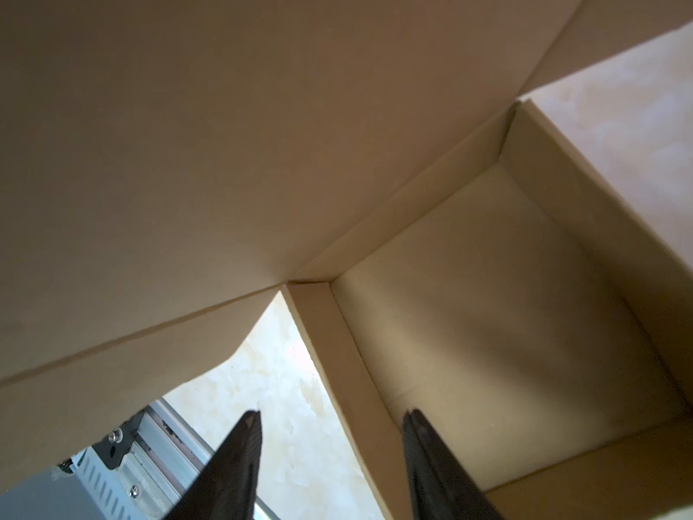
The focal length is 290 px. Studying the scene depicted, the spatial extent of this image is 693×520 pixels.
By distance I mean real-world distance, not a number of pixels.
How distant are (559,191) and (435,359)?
10.9cm

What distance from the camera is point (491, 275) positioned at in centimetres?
18.1

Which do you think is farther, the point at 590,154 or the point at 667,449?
the point at 590,154

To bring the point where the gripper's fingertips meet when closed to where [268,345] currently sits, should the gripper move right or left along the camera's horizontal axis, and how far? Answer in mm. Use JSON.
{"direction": "left", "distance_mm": 56}

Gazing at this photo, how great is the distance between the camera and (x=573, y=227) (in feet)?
0.530

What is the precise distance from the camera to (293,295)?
0.541 ft

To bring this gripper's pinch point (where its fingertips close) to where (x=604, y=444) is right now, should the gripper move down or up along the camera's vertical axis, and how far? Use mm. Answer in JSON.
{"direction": "down", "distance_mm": 38}

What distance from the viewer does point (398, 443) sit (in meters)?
0.182

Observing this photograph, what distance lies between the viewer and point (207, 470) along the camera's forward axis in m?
0.066

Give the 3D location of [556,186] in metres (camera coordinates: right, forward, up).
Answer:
(0.103, 0.151, 0.034)

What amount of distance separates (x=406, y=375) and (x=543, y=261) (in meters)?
0.103

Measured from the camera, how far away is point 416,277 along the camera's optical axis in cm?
19.5

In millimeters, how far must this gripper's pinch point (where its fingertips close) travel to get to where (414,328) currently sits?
112

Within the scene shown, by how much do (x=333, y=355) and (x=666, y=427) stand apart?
6.50 inches

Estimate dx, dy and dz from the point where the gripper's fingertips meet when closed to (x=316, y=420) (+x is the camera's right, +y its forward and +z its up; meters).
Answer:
(-0.015, 0.117, -0.059)

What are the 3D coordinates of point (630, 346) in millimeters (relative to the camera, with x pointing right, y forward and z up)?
(144, 157, -41)

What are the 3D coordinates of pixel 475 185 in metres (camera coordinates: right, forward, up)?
(0.080, 0.188, 0.044)

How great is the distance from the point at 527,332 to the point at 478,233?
0.196 feet

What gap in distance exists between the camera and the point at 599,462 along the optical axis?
0.150 meters

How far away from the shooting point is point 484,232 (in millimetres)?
184

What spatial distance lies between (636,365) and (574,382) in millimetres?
28

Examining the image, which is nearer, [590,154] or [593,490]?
[593,490]

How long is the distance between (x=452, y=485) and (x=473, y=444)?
135 millimetres

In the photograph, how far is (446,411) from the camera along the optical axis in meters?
0.182

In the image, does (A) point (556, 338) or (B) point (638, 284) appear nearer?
(B) point (638, 284)
